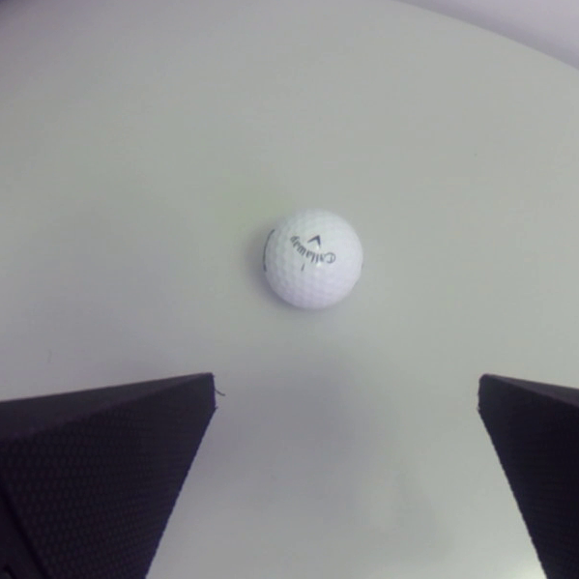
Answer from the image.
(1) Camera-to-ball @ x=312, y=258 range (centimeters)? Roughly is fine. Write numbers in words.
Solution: seventeen centimetres
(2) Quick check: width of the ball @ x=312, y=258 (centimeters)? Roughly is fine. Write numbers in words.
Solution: four centimetres
